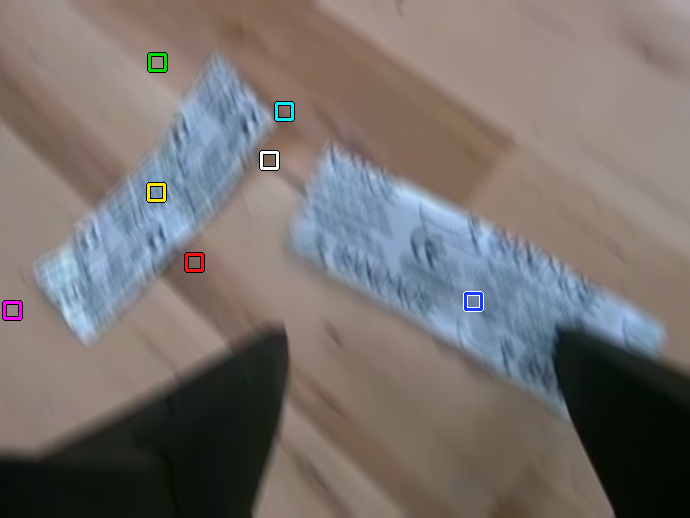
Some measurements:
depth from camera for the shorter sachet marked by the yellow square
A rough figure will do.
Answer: approx. 15 cm
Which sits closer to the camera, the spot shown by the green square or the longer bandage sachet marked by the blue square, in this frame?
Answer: the longer bandage sachet marked by the blue square
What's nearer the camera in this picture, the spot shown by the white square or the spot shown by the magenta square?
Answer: the spot shown by the white square
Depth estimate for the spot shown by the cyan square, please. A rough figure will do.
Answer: approx. 14 cm
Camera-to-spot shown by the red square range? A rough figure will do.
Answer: approx. 15 cm
